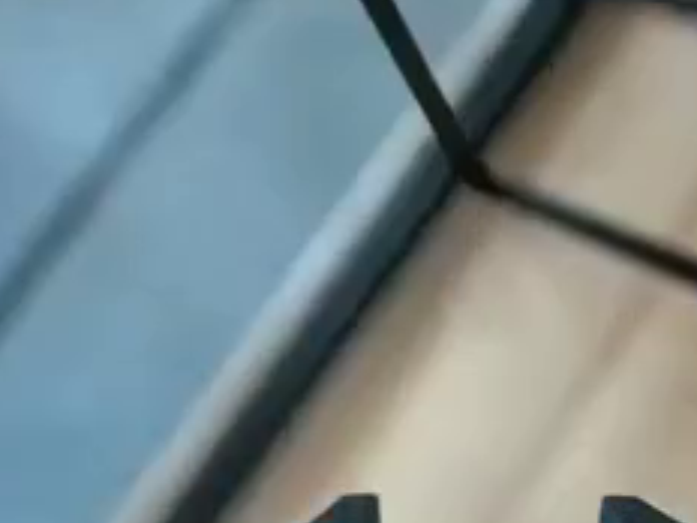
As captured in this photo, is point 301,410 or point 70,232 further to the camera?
point 70,232

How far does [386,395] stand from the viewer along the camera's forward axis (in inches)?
14.73

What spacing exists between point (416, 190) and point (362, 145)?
4.201ft

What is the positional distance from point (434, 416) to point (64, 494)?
4.408 feet

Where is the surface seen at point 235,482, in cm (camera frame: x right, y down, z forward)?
(-4.3, 8.6, 37.3)

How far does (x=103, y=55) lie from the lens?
7.017 ft

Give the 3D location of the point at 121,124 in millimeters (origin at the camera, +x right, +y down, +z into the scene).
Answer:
(-443, -264, 1994)

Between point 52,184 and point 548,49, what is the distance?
1.711 metres

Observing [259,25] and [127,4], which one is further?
[127,4]

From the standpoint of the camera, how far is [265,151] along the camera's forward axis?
176.9 centimetres

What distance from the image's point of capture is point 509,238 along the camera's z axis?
386 mm

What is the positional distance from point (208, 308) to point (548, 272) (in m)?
1.309

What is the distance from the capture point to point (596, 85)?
0.406m

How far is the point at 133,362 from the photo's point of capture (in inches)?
65.02

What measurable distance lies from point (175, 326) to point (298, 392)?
1.297 metres

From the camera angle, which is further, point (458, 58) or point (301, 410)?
point (458, 58)

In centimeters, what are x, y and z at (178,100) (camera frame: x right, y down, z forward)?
(-32.3, -30.5, 195.1)

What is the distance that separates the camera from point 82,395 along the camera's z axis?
65.66 inches

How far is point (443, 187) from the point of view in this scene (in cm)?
40.3

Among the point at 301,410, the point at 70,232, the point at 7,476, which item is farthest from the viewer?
the point at 70,232

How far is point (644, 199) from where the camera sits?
1.210ft

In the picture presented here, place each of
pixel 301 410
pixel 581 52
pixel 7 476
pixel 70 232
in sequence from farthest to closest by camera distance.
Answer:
pixel 70 232, pixel 7 476, pixel 581 52, pixel 301 410

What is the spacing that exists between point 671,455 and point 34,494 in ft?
4.807
